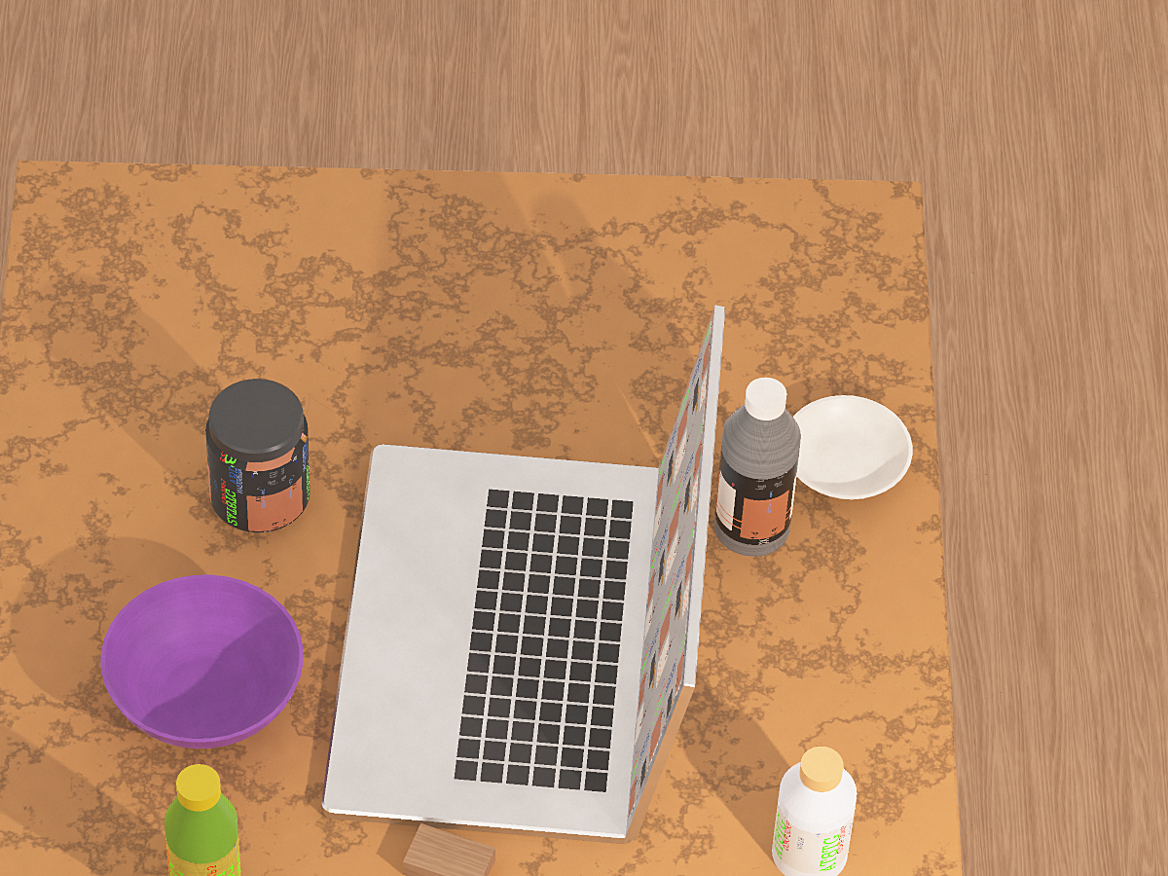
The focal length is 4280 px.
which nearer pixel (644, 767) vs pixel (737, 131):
pixel (644, 767)
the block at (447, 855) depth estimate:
3.1 metres
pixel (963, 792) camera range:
4.0 metres
